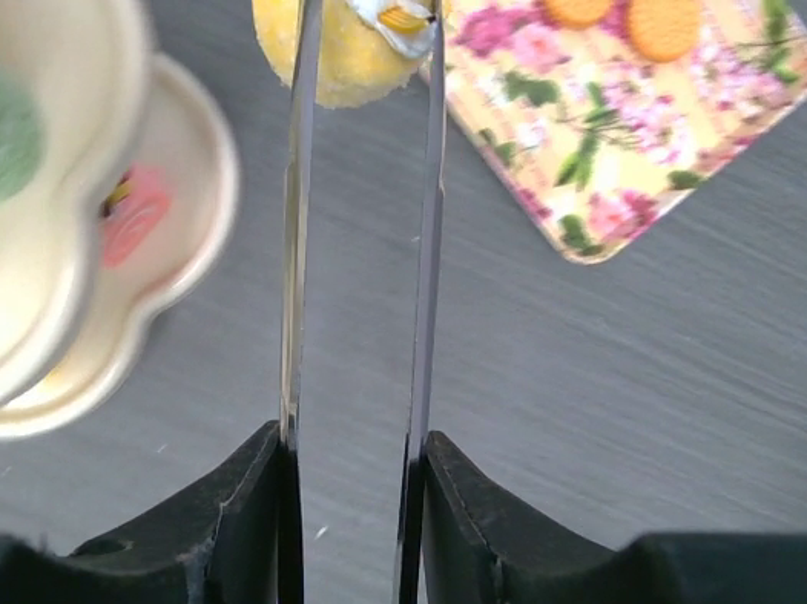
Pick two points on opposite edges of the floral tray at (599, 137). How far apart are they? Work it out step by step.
Actual size ~ 19.0 cm
Edge pixels: (465, 131), (763, 131)
Apparent size = 763 - 465 = 298 px
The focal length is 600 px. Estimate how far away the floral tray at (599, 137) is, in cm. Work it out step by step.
Distance from the camera = focal length * actual size / apparent size = 600 * 19.0 / 298 = 38.3 cm
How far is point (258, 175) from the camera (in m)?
0.365
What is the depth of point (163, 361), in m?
0.364
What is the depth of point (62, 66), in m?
0.217
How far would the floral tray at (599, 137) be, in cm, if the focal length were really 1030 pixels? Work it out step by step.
Distance from the camera = focal length * actual size / apparent size = 1030 * 19.0 / 298 = 65.7 cm
